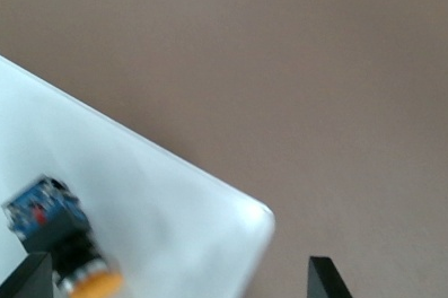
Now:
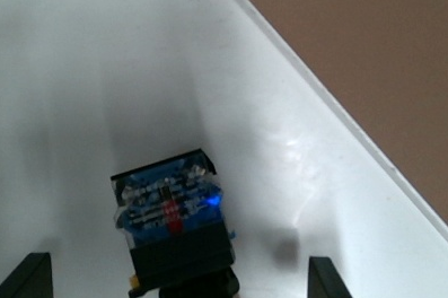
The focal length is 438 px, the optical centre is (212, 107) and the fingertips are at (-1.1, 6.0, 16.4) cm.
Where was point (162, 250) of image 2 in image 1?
[38, 236]
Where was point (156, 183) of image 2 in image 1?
[26, 202]
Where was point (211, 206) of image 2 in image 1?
[58, 204]
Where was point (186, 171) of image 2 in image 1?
[41, 190]
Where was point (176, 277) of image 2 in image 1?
[48, 246]
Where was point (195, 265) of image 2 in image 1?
[57, 237]
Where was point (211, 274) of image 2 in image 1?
[67, 239]
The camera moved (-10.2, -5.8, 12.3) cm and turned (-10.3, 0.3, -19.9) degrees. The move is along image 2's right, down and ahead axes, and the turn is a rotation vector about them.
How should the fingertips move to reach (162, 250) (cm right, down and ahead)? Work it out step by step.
In image 1: (38, 236)
Lens distortion: small
Corrected for the turn = (38, 236) rotated by (10.3, -0.3, 19.9) degrees = (20, 91)
Parallax in y = 91 − 250 = -159 px
Pixels from centre = 91 − 107 = -16 px
Depth = (focal length × move down − pixels from centre × move ahead) / parallax = (438 × (-5.8) − (-16) × 12.3) / (-159) = (-2540.4 − (-196.8)) / (-159) = -2343.6 / (-159) = 14.7 cm
Right of the camera = (x − centre x) × depth / focal length = (162 − 212) × 14.7 / 438 = -1.7 cm
Down from the camera = (y − centre y) × depth / focal length = (250 − 107) × 14.7 / 438 = 4.8 cm
Offset = (right, down, depth) − fingertips = (-1.7, 4.8, 14.7) − (-1.1, 6.0, 16.4) = (-0.6, -1.2, -1.7) cm
Between the fingers? maybe
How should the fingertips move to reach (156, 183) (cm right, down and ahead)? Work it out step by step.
In image 1: (26, 202)
Lens distortion: small
Corrected for the turn = (26, 202) rotated by (10.3, -0.3, 19.9) degrees = (17, 55)
Parallax in x = 17 − 156 = -139 px
Pixels from centre = 17 − 212 = -195 px
Depth = (focal length × move right − pixels from centre × move ahead) / parallax = (438 × (-10.2) − (-195) × 12.3) / (-139) = (-4467.6 − (-2398.5)) / (-139) = -2069.1 / (-139) = 14.9 cm
Right of the camera = (x − centre x) × depth / focal length = (156 − 212) × 14.9 / 438 = -1.9 cm
Down from the camera = (y − centre y) × depth / focal length = (183 − 107) × 14.9 / 438 = 2.6 cm
Offset = (right, down, depth) − fingertips = (-1.9, 2.6, 14.9) − (-1.1, 6.0, 16.4) = (-0.8, -3.4, -1.5) cm
Between the fingers? no
